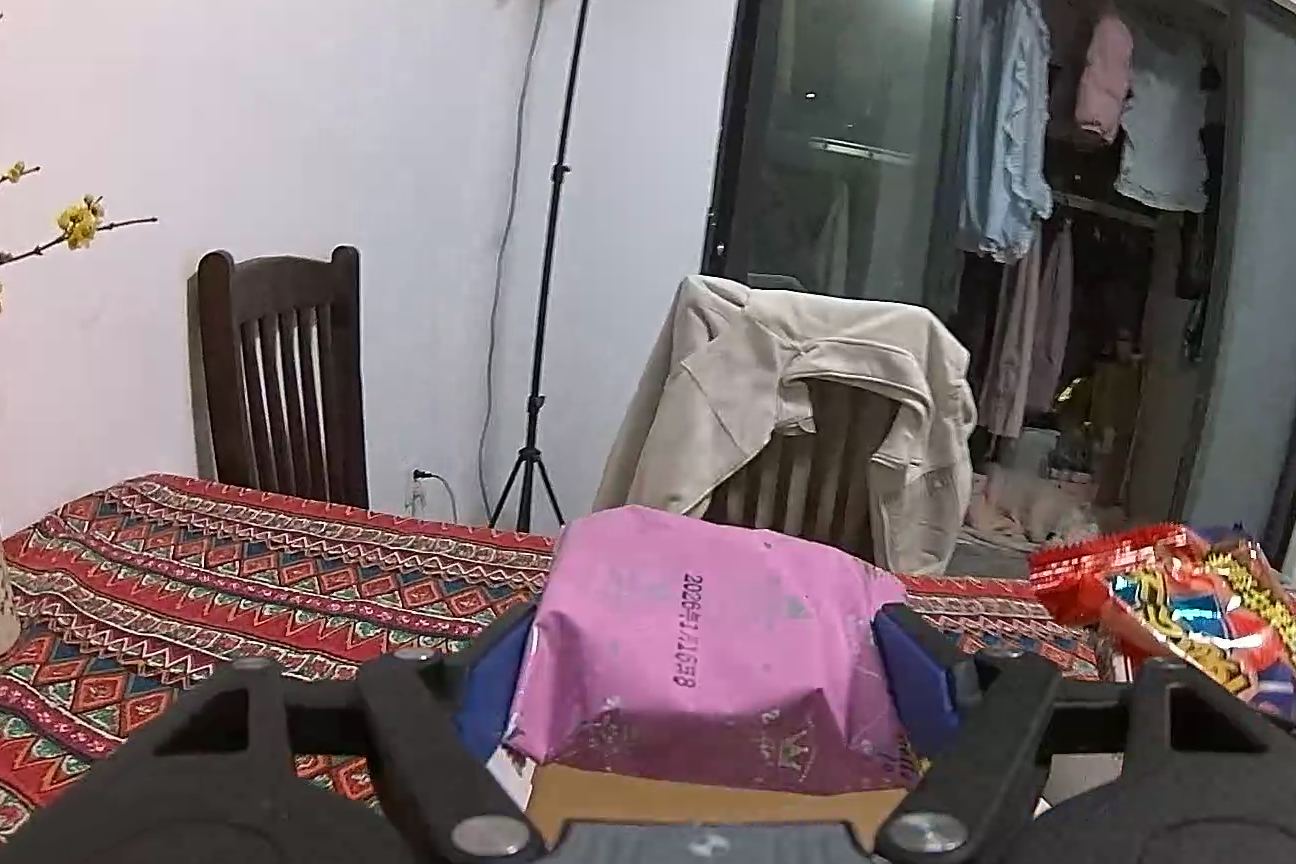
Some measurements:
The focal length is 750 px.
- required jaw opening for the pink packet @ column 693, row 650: 2.5 inches
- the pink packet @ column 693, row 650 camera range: 5.1 inches
